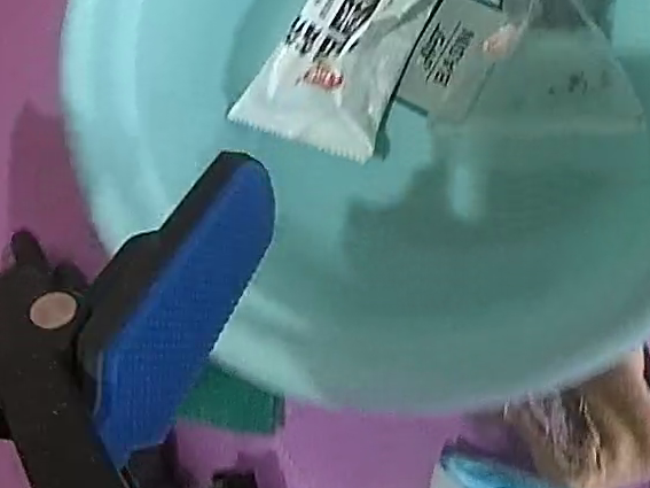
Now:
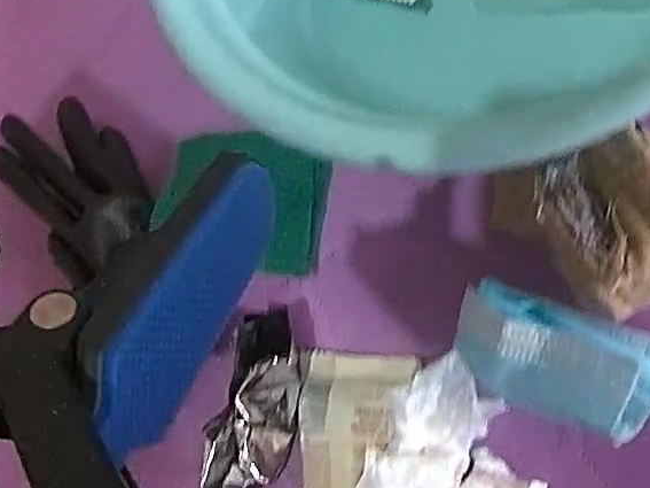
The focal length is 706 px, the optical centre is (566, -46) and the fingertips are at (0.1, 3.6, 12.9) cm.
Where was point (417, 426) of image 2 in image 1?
out of view
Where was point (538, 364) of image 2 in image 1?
out of view
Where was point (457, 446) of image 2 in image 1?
out of view
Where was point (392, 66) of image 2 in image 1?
[347, 223]
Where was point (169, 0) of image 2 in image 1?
[93, 167]
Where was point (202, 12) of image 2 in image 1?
[130, 179]
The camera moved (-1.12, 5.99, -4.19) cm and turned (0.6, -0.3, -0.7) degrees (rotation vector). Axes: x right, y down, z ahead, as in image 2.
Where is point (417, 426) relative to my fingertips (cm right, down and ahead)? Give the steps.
In image 1: out of view, so can't triangulate
Depth ≈ 19.9 cm
Right of the camera ≈ -5.1 cm
Down from the camera ≈ 16.2 cm
From the fingertips = (right, down, depth) - fingertips = (-5.1, 16.2, 19.9) - (0.1, 3.6, 12.9) = (-5.2, 12.6, 7.0) cm
Between the fingers? no
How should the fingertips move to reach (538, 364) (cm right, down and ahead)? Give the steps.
In image 1: out of view, so can't triangulate
Depth ≈ 22.1 cm
Right of the camera ≈ -1.0 cm
Down from the camera ≈ 14.6 cm
From the fingertips = (right, down, depth) - fingertips = (-1.0, 14.6, 22.1) - (0.1, 3.6, 12.9) = (-1.1, 11.0, 9.2) cm
Between the fingers? no
